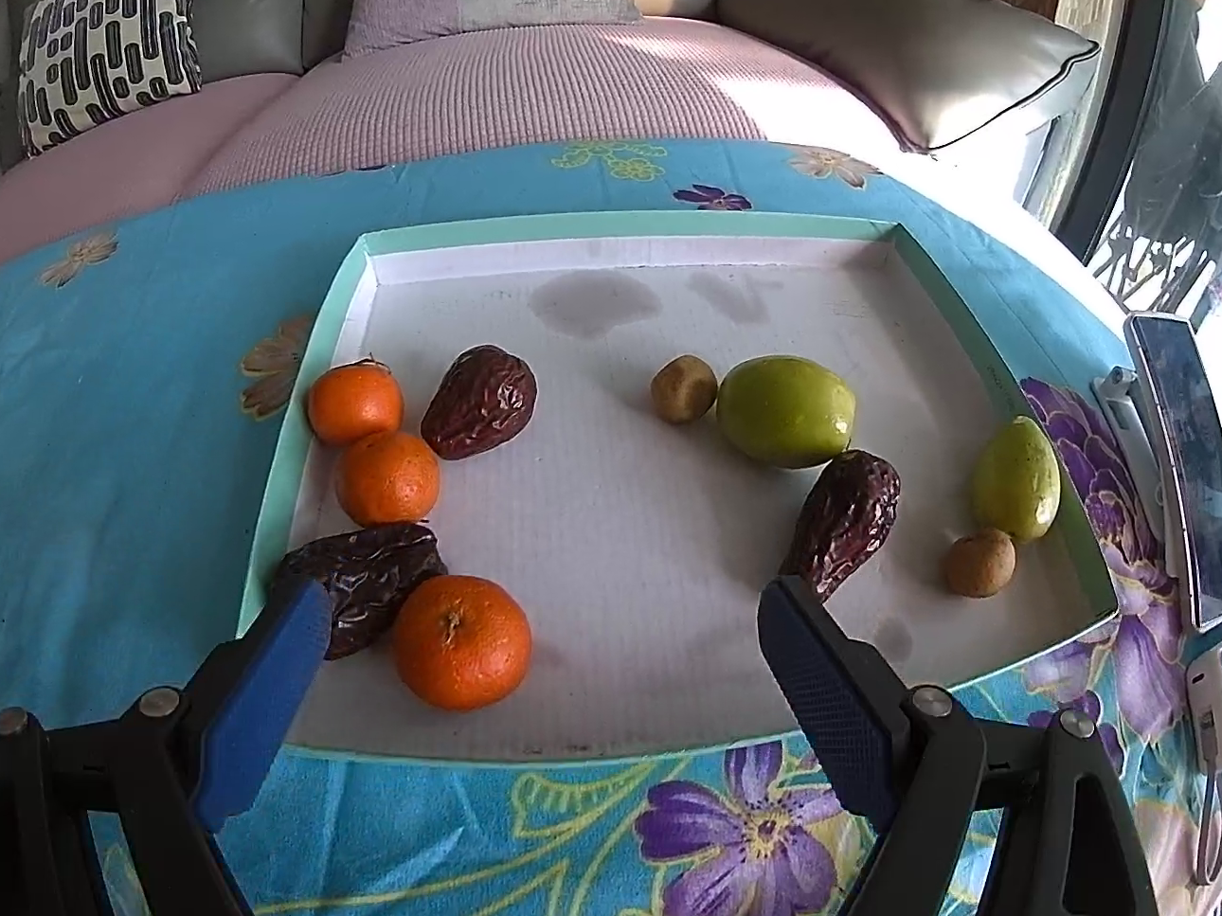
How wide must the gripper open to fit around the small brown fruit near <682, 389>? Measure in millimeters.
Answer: Around 27 mm
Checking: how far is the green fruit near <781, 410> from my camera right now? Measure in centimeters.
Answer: Around 18.3 cm
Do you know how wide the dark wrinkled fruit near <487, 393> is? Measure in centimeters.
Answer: Around 3.2 cm
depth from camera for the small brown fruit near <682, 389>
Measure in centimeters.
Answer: Around 20.6 cm
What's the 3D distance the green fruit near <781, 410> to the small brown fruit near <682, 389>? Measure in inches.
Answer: Around 1.5 in
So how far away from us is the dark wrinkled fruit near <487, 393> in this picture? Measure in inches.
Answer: Around 7.8 in
